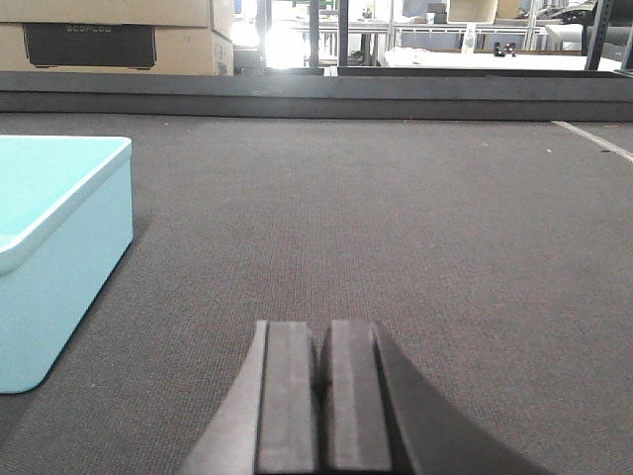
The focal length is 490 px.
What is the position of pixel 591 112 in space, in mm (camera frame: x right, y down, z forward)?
(563, -223, 1008)

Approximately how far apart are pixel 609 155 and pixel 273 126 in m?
0.566

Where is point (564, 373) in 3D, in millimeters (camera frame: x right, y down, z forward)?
(161, 99, 320)

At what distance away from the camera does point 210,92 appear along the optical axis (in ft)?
3.247

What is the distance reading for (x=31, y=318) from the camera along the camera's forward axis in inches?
11.34

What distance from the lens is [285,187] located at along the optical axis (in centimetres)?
63.1

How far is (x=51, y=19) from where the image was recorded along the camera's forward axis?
3.071 ft

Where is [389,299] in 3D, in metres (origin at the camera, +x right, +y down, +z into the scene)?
(0.059, 0.063, 0.396)

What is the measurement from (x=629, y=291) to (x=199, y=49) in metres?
0.854

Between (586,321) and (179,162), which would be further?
(179,162)

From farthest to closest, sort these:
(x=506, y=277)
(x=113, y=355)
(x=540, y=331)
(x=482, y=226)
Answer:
(x=482, y=226) → (x=506, y=277) → (x=540, y=331) → (x=113, y=355)

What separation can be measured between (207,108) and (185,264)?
2.051 ft

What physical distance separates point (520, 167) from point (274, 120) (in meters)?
0.480

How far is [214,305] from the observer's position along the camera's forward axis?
385mm

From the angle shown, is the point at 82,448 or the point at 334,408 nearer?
the point at 334,408

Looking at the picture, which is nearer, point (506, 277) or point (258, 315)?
point (258, 315)

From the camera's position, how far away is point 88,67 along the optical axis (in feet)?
3.242

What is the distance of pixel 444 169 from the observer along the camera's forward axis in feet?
2.304

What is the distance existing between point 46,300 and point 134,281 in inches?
4.45

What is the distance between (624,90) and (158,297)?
1007mm

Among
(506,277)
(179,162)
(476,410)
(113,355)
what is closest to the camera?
(476,410)

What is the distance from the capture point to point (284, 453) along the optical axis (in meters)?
0.073

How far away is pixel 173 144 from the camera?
0.805m
